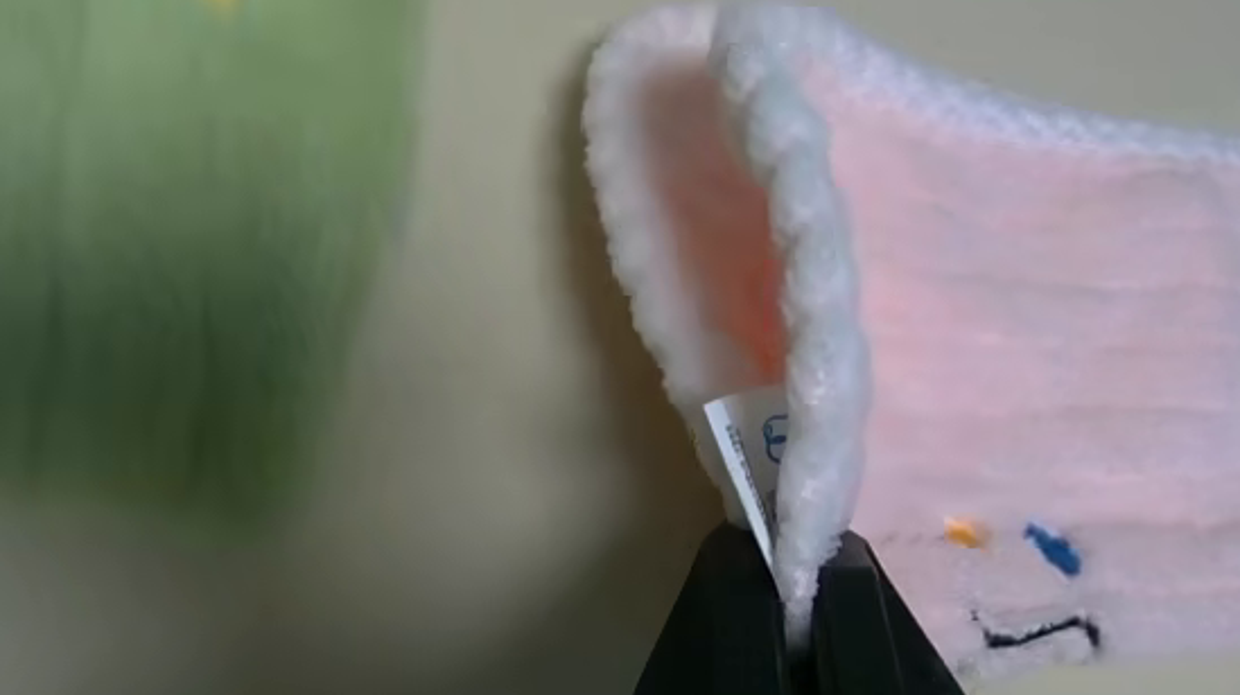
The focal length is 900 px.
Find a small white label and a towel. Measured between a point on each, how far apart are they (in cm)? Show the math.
Small white label: at (748, 423), depth ≈ 11.3 cm
Towel: at (1085, 350), depth ≈ 16.0 cm
Offset in the image plane ≈ 6.5 cm
Depth offset = 16.0 - 11.3 = 4.7 cm
Distance = √(offset in the image plane² + depth offset²) = √(6.5² + 4.7²) = 8.0 cm
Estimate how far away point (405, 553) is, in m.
0.12
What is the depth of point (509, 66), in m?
0.15
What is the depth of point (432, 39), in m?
0.14
